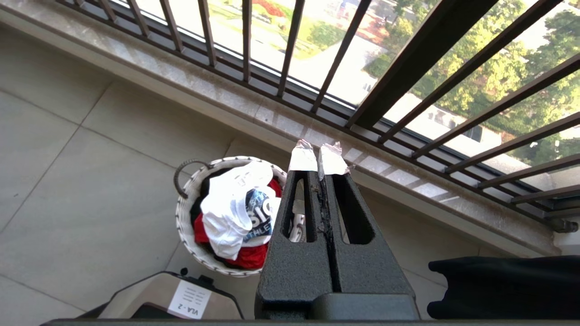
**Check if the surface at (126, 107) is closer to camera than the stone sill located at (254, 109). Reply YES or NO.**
NO

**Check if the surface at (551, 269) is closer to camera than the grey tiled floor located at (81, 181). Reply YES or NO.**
YES

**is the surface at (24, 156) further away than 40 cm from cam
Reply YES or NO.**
YES

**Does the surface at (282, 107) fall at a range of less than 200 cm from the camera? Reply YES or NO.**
YES

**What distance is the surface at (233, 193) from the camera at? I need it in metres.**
0.708 m

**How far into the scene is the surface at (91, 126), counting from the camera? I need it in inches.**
40.3 in

